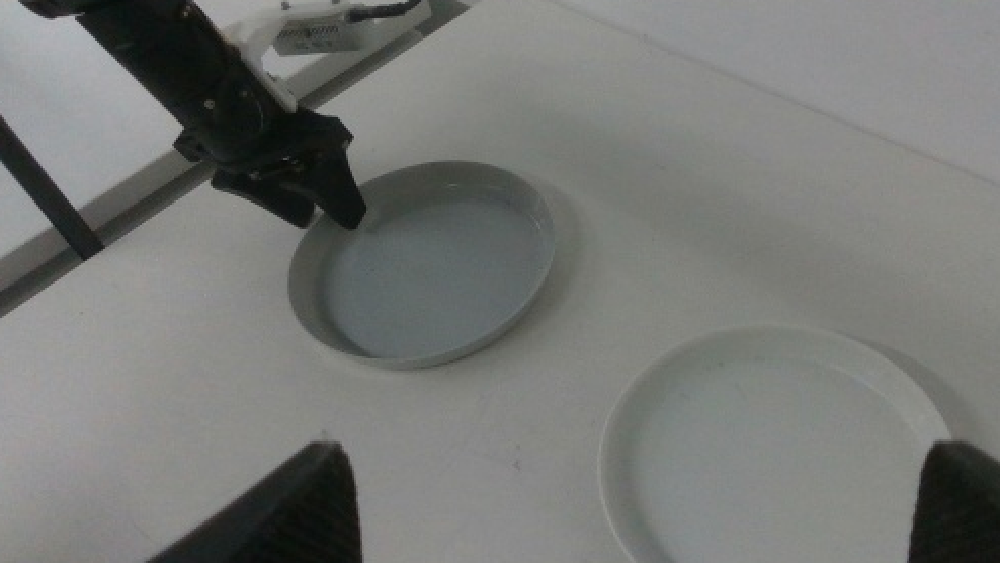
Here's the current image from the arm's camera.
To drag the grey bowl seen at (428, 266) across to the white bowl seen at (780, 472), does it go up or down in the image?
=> down
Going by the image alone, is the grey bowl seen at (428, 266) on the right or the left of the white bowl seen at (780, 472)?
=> left
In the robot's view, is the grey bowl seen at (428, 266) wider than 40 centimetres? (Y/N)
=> N
